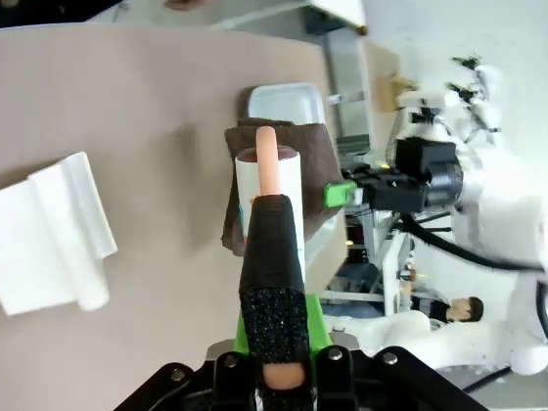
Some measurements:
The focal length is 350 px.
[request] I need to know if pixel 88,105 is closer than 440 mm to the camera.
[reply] Yes.
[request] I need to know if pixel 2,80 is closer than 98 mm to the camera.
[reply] No.
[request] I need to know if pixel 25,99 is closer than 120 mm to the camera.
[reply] No.
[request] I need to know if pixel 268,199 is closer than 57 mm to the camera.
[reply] No.
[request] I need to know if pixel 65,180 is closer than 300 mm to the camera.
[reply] Yes.
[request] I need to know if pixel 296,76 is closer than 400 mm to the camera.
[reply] No.
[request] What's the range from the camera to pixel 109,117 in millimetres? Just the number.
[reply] 350
